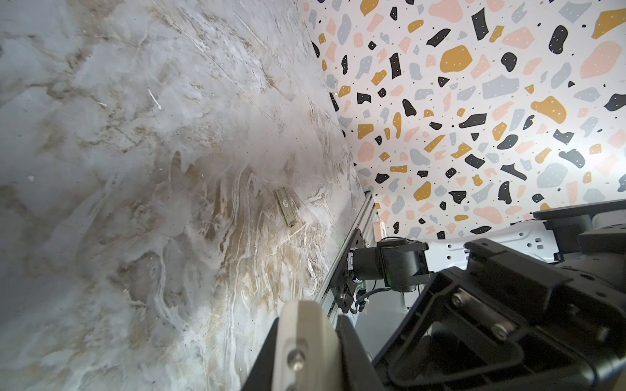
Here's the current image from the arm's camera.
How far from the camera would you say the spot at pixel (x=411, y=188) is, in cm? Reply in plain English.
From where the picture was taken, the spot at pixel (x=411, y=188) is about 68.5 cm away.
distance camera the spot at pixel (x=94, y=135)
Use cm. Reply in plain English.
In camera coordinates, the spot at pixel (x=94, y=135) has a depth of 16.7 cm.
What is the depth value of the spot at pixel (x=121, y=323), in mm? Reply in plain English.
Seen from the camera, the spot at pixel (x=121, y=323) lies at a depth of 158 mm.
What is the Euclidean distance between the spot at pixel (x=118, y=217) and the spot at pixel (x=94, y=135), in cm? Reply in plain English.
The direct distance between the spot at pixel (x=118, y=217) and the spot at pixel (x=94, y=135) works out to 6.1 cm.
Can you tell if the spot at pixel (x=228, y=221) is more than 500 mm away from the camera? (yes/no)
no
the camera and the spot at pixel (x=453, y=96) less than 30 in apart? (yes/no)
yes
